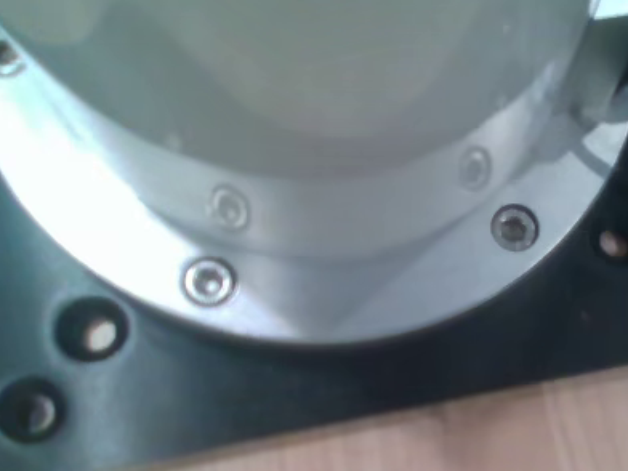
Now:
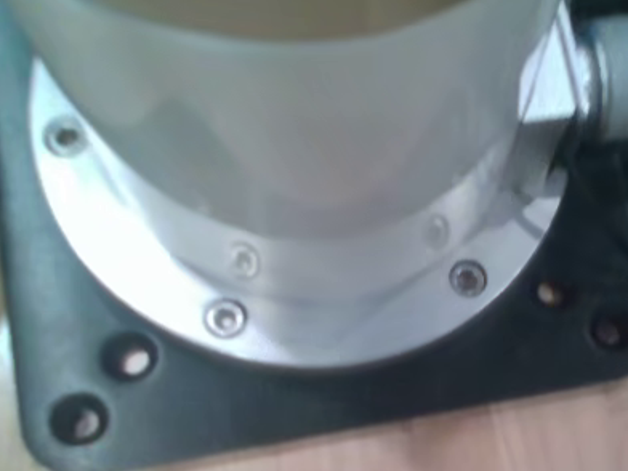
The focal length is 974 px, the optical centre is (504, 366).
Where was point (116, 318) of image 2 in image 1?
[72, 281]
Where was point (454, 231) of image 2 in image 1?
[497, 168]
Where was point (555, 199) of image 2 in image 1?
[624, 124]
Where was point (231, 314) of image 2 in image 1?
[216, 277]
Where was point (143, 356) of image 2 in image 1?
[109, 328]
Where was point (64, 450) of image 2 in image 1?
[15, 448]
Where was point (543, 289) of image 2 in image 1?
[606, 238]
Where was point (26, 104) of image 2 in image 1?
out of view
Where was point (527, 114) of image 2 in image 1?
[600, 8]
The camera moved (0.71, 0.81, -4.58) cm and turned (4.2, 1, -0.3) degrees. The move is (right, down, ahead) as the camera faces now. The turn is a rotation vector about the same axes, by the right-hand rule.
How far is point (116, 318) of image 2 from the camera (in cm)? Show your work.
Match in image 1: (72, 281)
Lens distortion: small
With the camera's turn undone = (72, 281) rotated by (-4.2, -1, 0.3) degrees = (53, 350)
Disparity in x = 53 - 116 = -63 px
Pixels from centre = 53 - 504 = -451 px
Depth = (focal length * move right - pixels from centre * move ahead) / disparity = (974 * 0.71 - (-451) * (-4.58)) / (-63) = (691.54 - 2065.58) / (-63) = -1374.04 / (-63) = 21.8 cm
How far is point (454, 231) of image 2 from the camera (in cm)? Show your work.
Match in image 1: (497, 168)
Lens distortion: small
With the camera's turn undone = (497, 168) rotated by (-4.2, -1, 0.3) degrees = (481, 241)
Disparity in x = 481 - 454 = 27 px
Pixels from centre = 481 - 504 = -23 px
Depth = (focal length * move right - pixels from centre * move ahead) / disparity = (974 * 0.71 - (-23) * (-4.58)) / 27 = (691.54 - 105.34) / 27 = 586.2 / 27 = 21.7 cm
